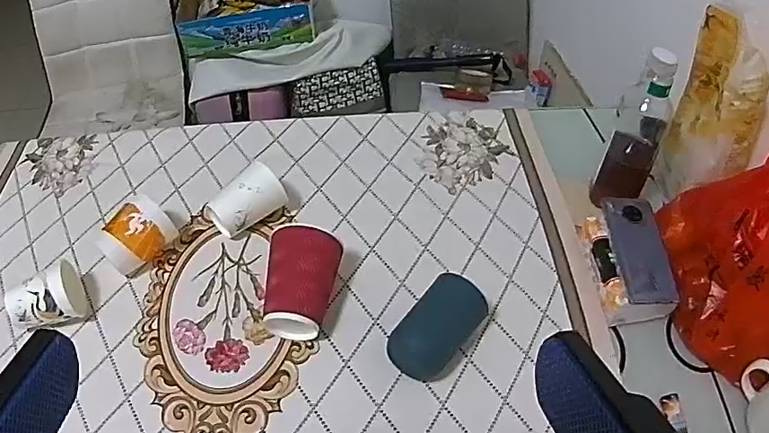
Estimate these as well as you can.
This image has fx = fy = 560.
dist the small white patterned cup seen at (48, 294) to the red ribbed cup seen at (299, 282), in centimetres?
They're about 29.3 cm apart.
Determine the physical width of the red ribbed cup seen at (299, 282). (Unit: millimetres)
I'd say 79 mm.
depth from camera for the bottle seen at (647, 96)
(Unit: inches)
Its depth is about 23.3 in.
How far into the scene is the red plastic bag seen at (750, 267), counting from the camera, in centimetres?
I'd estimate 45.3 cm.
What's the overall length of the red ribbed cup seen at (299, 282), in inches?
About 5.0 in, I think.
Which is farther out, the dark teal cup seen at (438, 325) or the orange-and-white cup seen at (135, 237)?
The farther one is the orange-and-white cup.
